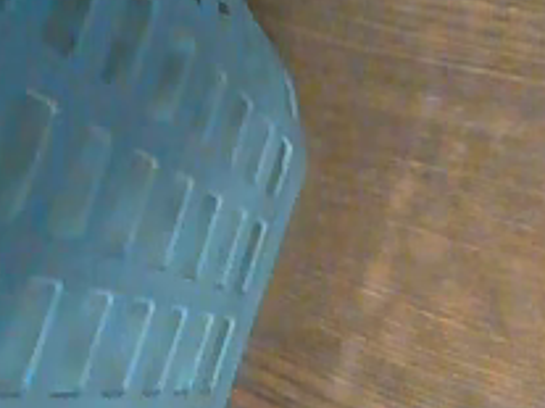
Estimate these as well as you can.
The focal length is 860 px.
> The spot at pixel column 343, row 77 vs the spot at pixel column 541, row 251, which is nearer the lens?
spot at pixel column 541, row 251
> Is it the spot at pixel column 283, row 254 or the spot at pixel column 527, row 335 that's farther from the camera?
spot at pixel column 283, row 254
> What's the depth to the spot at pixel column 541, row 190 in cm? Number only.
33.1
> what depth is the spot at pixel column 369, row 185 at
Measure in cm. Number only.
36.2
